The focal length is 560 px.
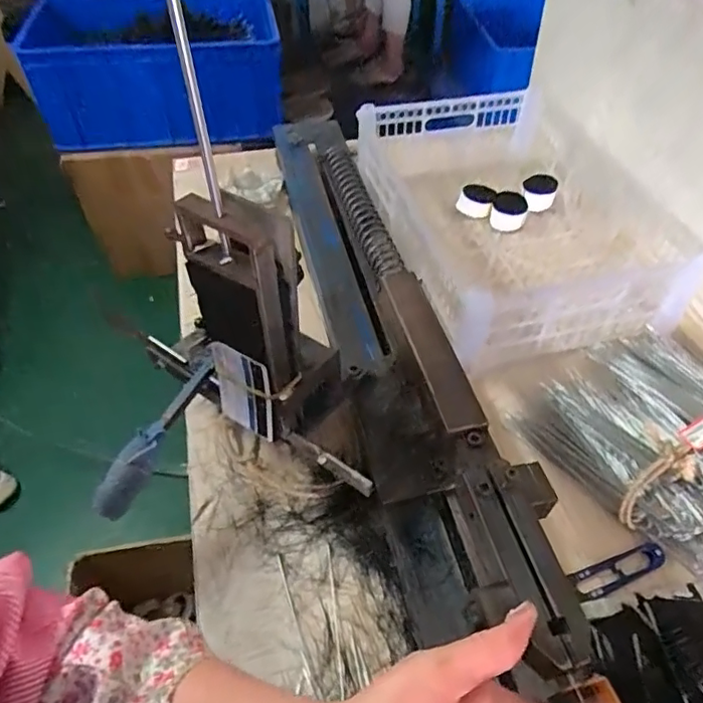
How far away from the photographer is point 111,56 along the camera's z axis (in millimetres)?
1261

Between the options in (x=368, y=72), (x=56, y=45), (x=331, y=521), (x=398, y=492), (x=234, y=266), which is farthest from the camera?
(x=368, y=72)

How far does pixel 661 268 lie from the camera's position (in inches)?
22.52

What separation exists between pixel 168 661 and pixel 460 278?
1.708 ft

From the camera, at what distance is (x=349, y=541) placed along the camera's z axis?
1.563ft

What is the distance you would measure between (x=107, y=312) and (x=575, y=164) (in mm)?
1287

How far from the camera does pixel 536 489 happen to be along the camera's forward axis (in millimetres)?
334

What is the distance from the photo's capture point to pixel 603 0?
2.191 feet

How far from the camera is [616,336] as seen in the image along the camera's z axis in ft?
2.016

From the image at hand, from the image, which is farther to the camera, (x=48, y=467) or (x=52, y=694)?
(x=48, y=467)

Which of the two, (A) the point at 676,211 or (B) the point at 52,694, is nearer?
(B) the point at 52,694

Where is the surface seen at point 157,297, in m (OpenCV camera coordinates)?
(-0.552, -0.154, 1.624)

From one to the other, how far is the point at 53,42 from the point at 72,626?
1.308 m

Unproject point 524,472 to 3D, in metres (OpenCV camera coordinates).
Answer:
(0.107, 0.074, 0.339)

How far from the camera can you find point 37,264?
4.958 feet

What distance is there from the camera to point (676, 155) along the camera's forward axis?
63.3 cm

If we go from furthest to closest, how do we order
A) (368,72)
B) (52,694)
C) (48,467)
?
(368,72)
(48,467)
(52,694)

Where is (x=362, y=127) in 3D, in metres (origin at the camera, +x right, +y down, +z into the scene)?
(0.016, -0.301, 0.764)

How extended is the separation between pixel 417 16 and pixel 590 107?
1.699m

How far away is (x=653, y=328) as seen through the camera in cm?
61.3

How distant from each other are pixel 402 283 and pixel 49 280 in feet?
4.442

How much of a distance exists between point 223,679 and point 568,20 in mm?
834

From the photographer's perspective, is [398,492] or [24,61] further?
[24,61]
